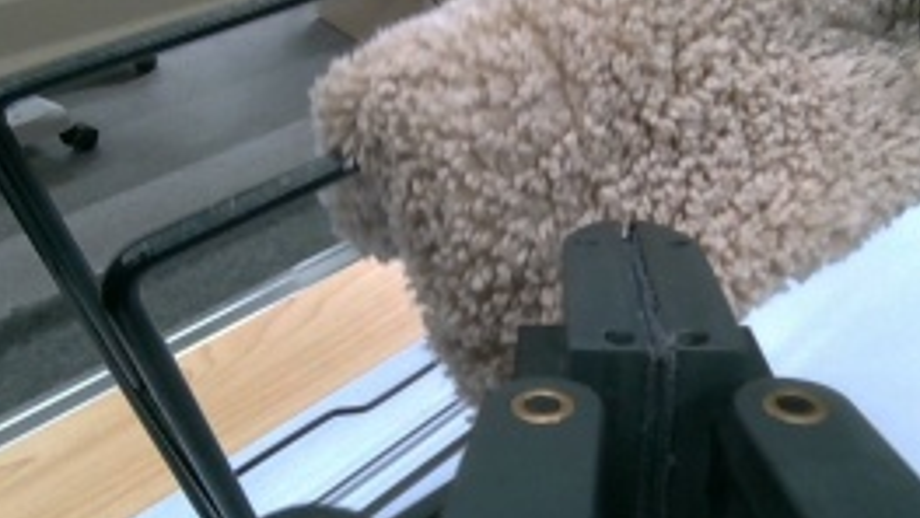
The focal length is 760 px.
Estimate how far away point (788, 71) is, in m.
0.15
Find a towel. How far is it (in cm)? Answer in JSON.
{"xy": [645, 106], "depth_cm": 14.0}
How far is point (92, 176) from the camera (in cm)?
144.9
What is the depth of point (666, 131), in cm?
14.1
